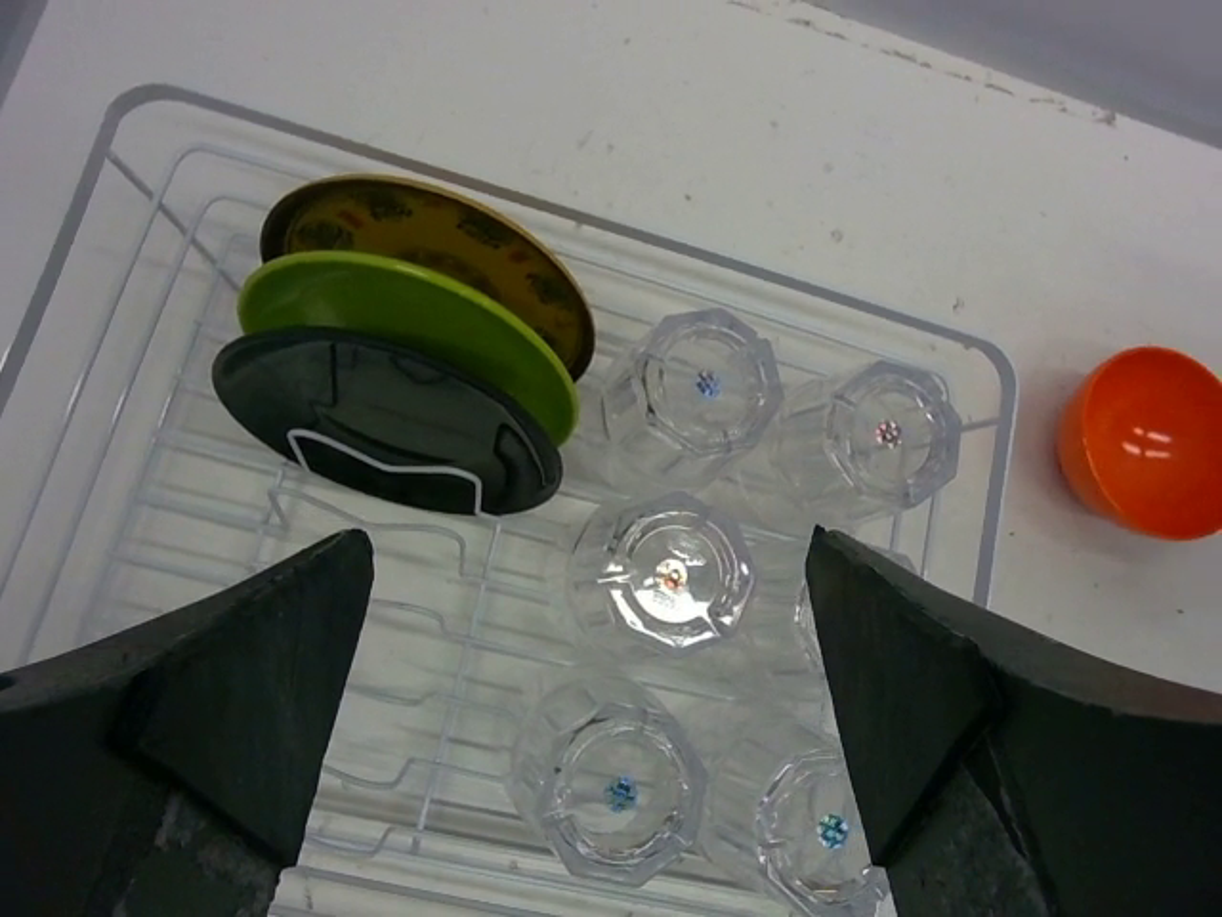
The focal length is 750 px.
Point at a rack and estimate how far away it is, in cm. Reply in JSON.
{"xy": [146, 505], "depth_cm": 36.9}
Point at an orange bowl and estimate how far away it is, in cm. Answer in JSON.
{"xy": [1138, 438], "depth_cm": 45.4}
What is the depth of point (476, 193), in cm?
42.7
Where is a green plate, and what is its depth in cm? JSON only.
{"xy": [396, 300], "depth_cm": 27.2}
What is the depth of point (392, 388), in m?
0.280
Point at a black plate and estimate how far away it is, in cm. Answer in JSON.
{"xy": [384, 400], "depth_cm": 28.9}
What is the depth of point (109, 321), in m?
0.379
